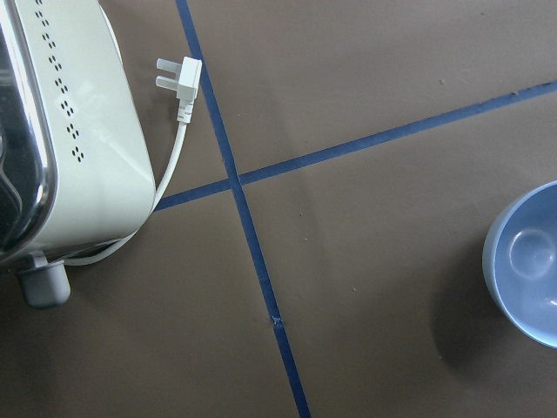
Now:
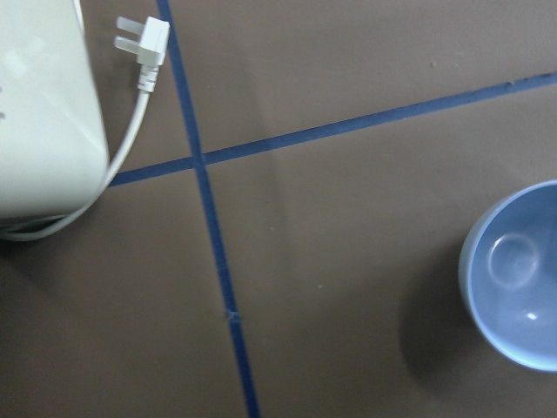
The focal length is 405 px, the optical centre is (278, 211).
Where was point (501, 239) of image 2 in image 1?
[519, 235]
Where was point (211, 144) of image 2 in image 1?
[245, 166]
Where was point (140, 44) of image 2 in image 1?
[178, 82]
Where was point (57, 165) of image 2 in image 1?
[121, 196]
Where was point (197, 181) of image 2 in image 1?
[234, 200]
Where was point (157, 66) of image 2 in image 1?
[194, 100]
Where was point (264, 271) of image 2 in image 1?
[301, 279]
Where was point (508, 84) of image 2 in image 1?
[513, 95]
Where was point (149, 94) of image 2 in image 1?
[186, 125]
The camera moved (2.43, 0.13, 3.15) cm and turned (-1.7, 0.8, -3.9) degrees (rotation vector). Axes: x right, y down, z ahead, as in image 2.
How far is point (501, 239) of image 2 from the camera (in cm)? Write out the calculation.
Match in image 1: (519, 235)
Lens distortion: small
Corrected for the turn = (519, 235) rotated by (1.7, -0.8, 3.9) degrees = (509, 239)
Parallax in x = 509 - 501 = 8 px, too small to triangulate
Estimated depth: about 32.9 cm
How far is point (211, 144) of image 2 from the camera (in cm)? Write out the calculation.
Match in image 1: (245, 166)
Lens distortion: small
Corrected for the turn = (245, 166) rotated by (1.7, -0.8, 3.9) degrees = (243, 151)
Parallax in x = 243 - 211 = 32 px
Pixels from centre = 243 - 278 = -35 px
Depth = (focal length * move right - pixels from centre * move ahead) / parallax = (405 * 2.43 - (-35) * 3.15) / 32 = (984.15 - (-110.25)) / 32 = 1094.4 / 32 = 34.2 cm
